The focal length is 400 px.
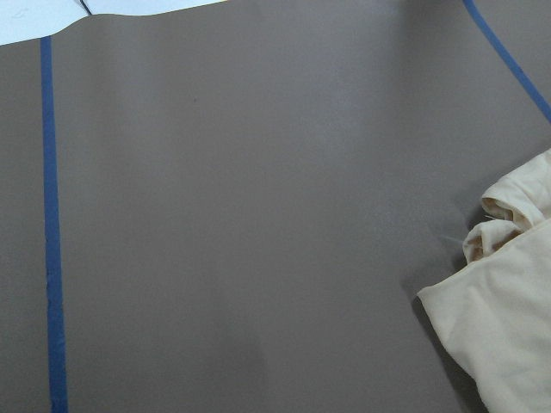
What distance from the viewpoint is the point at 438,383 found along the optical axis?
0.238m

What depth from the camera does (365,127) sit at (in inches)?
12.75

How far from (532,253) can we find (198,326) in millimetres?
228

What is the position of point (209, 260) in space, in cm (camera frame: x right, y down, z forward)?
(-4.5, 3.5, 27.4)

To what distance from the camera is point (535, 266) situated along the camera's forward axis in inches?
10.55

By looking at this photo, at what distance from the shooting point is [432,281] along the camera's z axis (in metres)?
0.267

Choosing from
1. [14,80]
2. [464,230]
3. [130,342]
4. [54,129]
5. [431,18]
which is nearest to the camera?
[130,342]

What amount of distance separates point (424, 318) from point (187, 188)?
0.188 meters

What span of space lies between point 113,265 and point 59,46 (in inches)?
8.96

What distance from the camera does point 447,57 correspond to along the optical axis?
358mm

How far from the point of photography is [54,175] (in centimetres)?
30.5

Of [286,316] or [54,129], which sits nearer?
[286,316]

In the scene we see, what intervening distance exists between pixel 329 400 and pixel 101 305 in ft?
0.509

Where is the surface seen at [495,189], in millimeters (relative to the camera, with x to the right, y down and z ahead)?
(156, -14, 285)

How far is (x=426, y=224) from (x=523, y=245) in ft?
0.209

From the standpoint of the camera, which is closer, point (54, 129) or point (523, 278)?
point (523, 278)

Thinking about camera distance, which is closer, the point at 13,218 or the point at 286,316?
the point at 286,316

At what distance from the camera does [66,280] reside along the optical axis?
0.880ft

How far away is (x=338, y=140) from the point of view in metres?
0.318

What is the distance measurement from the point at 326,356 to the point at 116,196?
0.612ft

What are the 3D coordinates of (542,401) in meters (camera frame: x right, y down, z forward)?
(0.156, 0.113, 0.232)

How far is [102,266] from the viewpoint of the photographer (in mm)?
272

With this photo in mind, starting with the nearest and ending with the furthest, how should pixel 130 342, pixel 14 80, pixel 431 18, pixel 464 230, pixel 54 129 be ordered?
1. pixel 130 342
2. pixel 464 230
3. pixel 54 129
4. pixel 14 80
5. pixel 431 18
